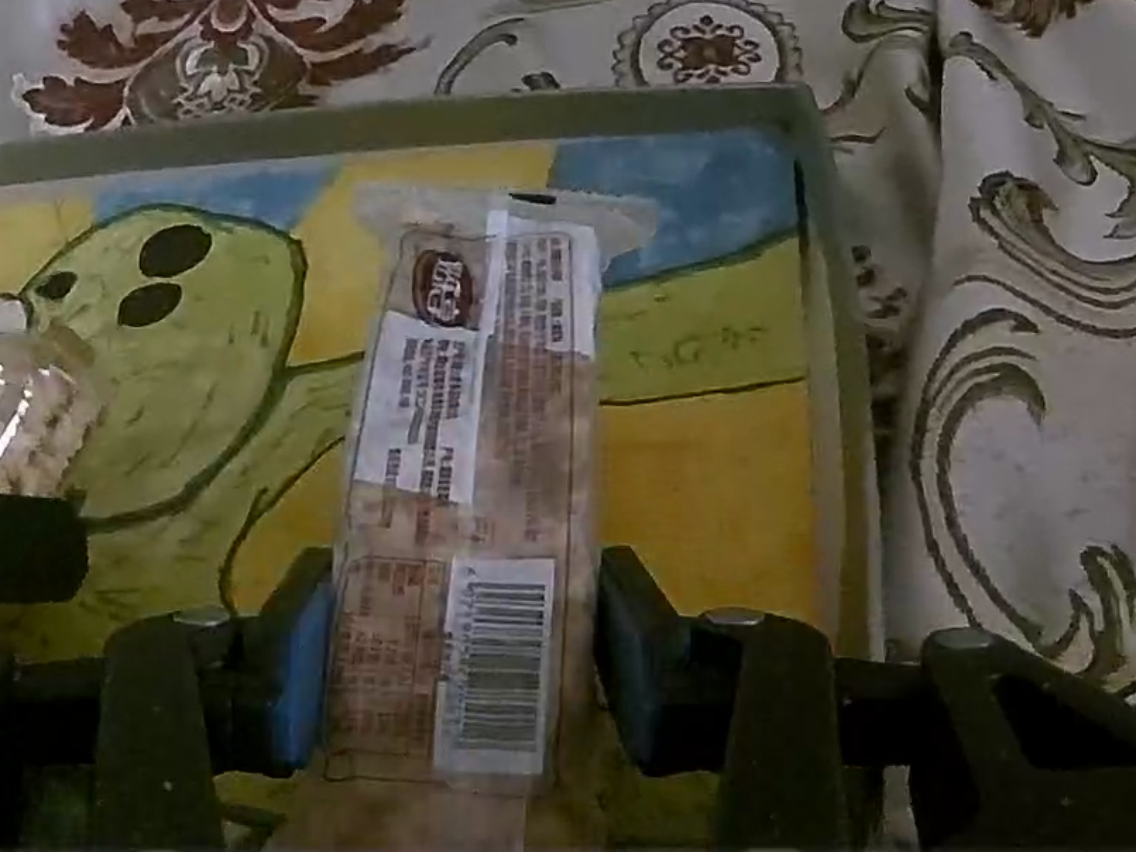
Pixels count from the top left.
Q: Of the right or left border of the picture, which does the floral cloth near (1047,19) sit nearer to?
A: right
Q: Once the photo is flipped top to bottom, which side of the frame holds the floral cloth near (1047,19), left or right?
A: right
